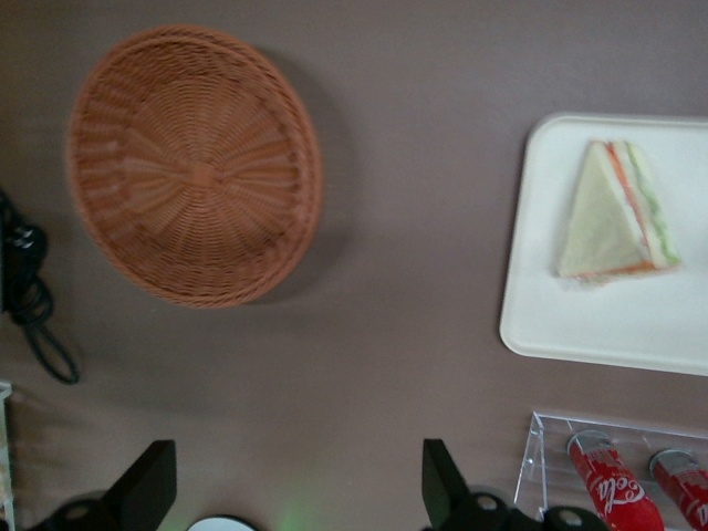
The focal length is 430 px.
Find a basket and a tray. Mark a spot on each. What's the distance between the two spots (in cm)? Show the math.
Basket: pixel (193, 154), depth ≈ 49.2 cm
Tray: pixel (645, 323), depth ≈ 47.8 cm
Gap across the image ≈ 54.7 cm
Depth gap = 49.2 - 47.8 = 1.4 cm
Distance = √(gap across the image² + depth gap²) = √(54.7² + 1.4²) = 54.7 cm
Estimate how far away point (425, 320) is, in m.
0.516
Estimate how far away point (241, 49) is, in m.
0.410
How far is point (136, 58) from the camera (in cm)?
43.5
